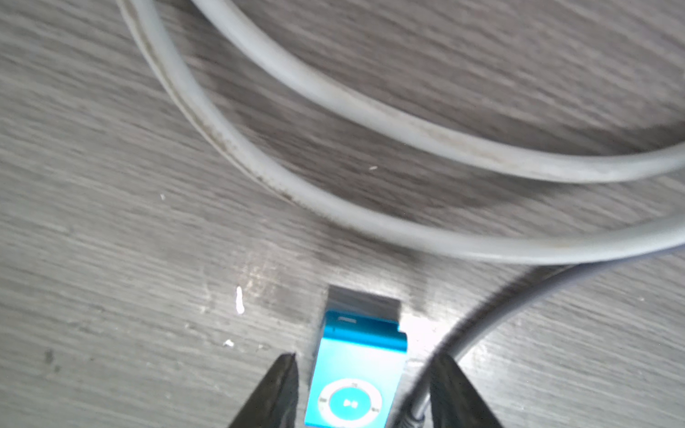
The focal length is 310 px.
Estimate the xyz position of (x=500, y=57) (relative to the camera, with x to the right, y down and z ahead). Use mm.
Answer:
(39, -36, 72)

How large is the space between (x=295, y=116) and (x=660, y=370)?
149mm

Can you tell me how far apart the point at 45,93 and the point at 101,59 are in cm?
1.8

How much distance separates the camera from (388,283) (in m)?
0.096

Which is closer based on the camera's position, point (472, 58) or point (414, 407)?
point (472, 58)

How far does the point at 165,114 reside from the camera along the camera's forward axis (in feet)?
0.268

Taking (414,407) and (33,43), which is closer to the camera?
(33,43)

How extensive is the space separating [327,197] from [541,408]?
11.1 centimetres

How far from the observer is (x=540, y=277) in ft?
0.311

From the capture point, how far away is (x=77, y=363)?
111mm

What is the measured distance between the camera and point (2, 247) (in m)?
0.097

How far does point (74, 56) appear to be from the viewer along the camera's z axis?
78 mm

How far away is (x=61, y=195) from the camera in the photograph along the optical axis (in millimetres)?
90

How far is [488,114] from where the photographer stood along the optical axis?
77mm

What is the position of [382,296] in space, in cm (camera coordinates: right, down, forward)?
(1.3, 2.4, 9.8)

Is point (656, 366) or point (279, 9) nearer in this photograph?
point (279, 9)

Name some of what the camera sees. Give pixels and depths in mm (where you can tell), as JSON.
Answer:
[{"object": "table", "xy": [55, 246], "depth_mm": 95}, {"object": "thick grey cable", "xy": [339, 218]}, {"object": "thin grey cable", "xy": [420, 395]}]

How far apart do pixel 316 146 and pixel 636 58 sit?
0.272 ft
